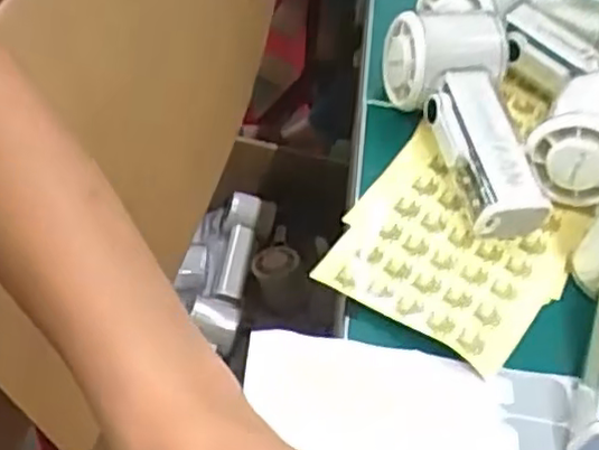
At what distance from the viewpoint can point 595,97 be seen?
426 millimetres

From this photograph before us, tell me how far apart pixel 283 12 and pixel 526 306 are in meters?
1.043

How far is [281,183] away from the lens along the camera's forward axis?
939mm

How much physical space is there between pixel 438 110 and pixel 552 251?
0.338 feet

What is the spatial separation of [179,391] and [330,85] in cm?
116.1

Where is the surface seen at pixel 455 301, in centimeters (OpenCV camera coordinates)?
(7.8, 3.9, 38.4)

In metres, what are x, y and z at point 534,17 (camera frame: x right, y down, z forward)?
(0.152, -0.134, 0.518)

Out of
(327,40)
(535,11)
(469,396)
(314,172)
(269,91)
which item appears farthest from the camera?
(269,91)

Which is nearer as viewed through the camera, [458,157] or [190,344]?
[190,344]

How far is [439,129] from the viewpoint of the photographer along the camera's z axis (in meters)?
0.452

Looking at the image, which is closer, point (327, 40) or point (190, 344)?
point (190, 344)

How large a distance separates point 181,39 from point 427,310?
0.462 meters

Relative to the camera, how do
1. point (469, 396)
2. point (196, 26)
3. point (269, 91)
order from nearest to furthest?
point (469, 396), point (196, 26), point (269, 91)

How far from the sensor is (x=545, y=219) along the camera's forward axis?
430 millimetres

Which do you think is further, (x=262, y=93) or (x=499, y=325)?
(x=262, y=93)

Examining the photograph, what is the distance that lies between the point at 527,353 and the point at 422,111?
0.169 meters

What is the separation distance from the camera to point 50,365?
14.24 inches

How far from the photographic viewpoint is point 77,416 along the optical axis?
0.376 m

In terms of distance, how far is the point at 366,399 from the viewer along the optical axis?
0.353 meters

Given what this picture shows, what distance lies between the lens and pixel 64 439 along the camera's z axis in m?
0.380

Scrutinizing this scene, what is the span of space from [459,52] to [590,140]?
0.299 feet

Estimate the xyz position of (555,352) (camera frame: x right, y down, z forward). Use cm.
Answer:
(12.6, 6.3, 37.8)

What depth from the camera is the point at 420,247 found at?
0.412 m
